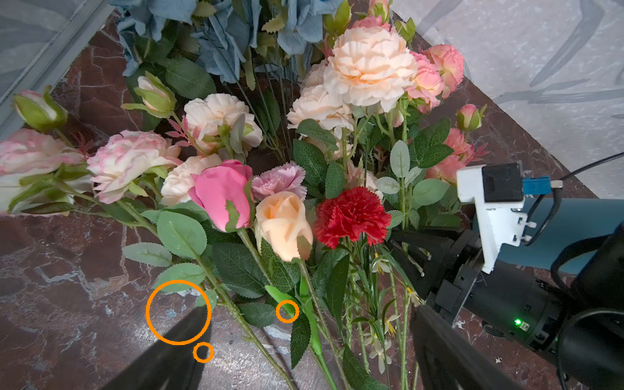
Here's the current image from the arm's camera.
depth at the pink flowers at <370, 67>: 6.7 in.
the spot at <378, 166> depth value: 11.5 in.
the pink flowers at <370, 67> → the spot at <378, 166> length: 5.6 in.
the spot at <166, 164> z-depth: 8.1 in.
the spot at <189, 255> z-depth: 8.1 in.
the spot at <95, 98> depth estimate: 9.0 in.
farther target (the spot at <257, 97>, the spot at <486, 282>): The spot at <257, 97>.
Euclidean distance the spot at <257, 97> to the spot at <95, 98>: 6.5 in.
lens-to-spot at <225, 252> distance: 8.4 in.
